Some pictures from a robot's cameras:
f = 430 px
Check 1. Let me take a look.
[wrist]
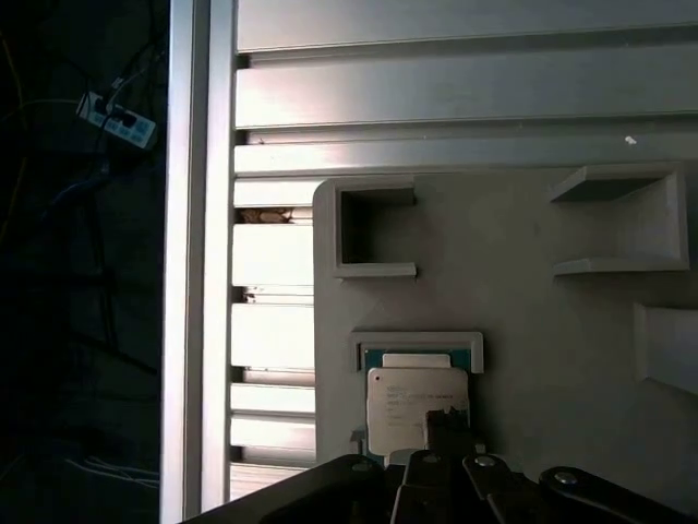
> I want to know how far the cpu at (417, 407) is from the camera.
Its depth is about 0.174 m.
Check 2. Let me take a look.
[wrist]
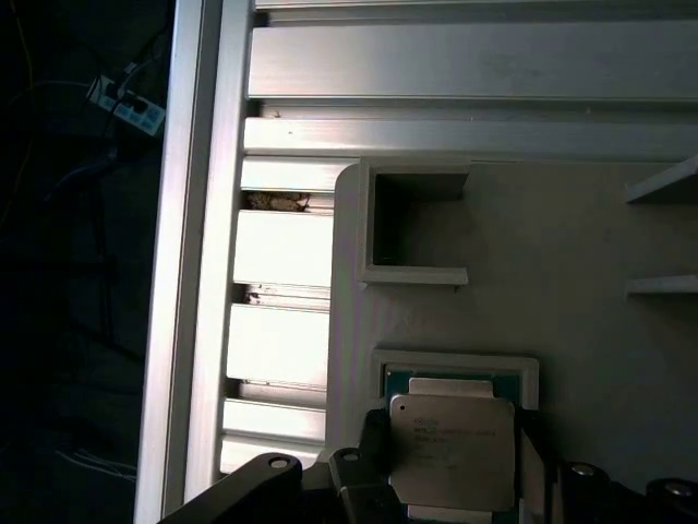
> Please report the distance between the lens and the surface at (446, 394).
0.134 m or so.
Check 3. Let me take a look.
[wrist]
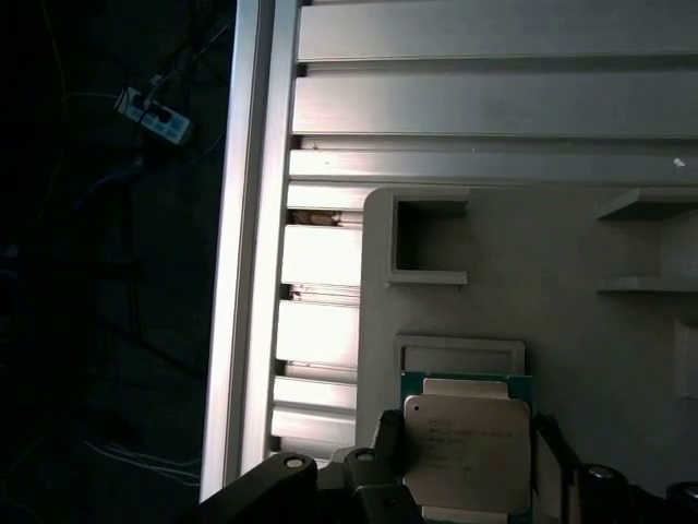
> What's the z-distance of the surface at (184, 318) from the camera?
That's 1.071 m.
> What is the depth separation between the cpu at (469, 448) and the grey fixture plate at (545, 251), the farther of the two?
Roughly 0.047 m.
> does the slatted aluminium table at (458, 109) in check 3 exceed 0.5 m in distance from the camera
no
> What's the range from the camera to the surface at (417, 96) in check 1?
0.198 m, roughly.
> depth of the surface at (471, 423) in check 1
0.183 m, roughly.
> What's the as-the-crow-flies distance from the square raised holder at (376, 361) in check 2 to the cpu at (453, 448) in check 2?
Approximately 0.040 m.
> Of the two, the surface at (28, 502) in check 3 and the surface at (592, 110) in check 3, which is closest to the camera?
Closer: the surface at (592, 110) in check 3
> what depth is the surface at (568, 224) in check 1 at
I'd estimate 0.179 m.
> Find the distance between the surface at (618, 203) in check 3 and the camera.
About 0.167 m.
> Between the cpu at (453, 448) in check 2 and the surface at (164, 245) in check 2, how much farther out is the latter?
Around 0.056 m deeper.
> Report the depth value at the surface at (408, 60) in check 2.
0.170 m, roughly.
